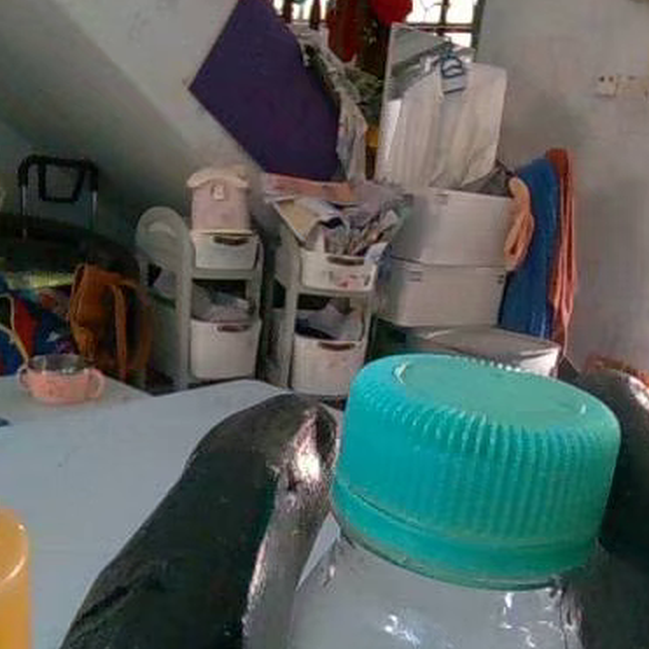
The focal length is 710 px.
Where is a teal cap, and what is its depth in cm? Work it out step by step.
Position in the image: (478, 460)
Endpoints: (341, 444), (606, 503)
Size in the image = √((606 − 341)² + (503 − 444)²) = 271 px
Physical size ≈ 2.8 cm
Distance = focal length × physical size / size in the image = 710 × 2.8 / 271 = 7.3 cm
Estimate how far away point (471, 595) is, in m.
0.075
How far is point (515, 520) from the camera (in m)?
0.068
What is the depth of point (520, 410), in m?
0.073
